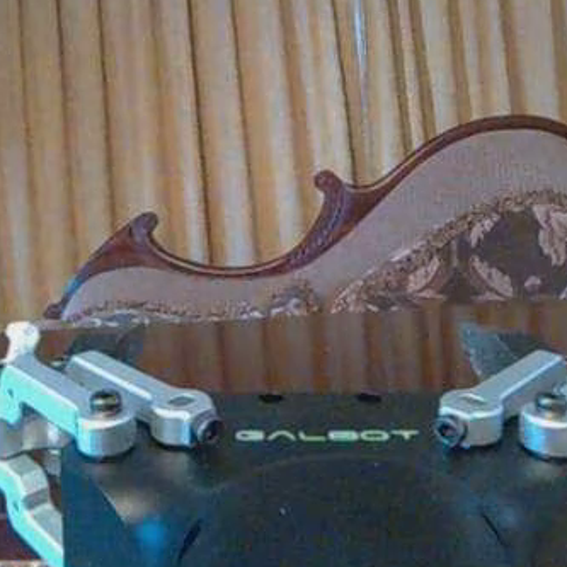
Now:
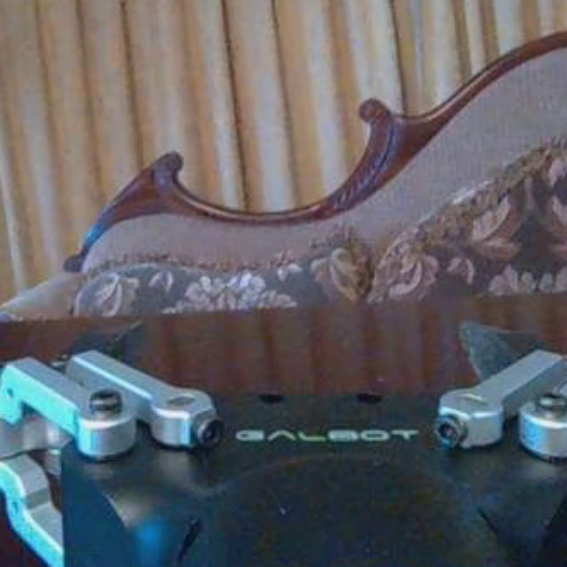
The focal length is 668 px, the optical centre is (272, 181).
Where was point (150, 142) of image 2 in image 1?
[124, 203]
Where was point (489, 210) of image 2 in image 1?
[422, 266]
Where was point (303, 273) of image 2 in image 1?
[264, 319]
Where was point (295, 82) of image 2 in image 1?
[258, 153]
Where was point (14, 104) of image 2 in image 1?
out of view
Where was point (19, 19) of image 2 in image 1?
[7, 88]
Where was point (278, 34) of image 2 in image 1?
[244, 110]
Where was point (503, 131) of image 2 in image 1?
[435, 201]
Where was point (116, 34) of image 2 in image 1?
[97, 105]
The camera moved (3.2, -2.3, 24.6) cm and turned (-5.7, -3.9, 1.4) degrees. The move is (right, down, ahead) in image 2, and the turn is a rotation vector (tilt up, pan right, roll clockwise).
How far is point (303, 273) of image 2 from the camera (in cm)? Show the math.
In image 1: (264, 319)
Lens distortion: small
Without the rotation = (264, 319) rotated by (5.7, 3.9, -1.4) degrees = (312, 251)
Disparity in y = 251 − 273 = -22 px
Pixels from centre = 251 − 181 = 70 px
Depth = (focal length × move down − pixels from centre × move ahead) / disparity = (668 × (-2.3) − 70 × 24.6) / (-22) = (-1536.4 − 1722) / (-22) = -3258.4 / (-22) = 148.1 cm
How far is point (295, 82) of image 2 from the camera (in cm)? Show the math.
In image 1: (258, 153)
Lens distortion: small
Without the rotation = (258, 153) rotated by (5.7, 3.9, -1.4) degrees = (302, 86)
Disparity in x = 302 − 295 = 7 px, too small to triangulate
Depth by eye ≈ 222.0 cm
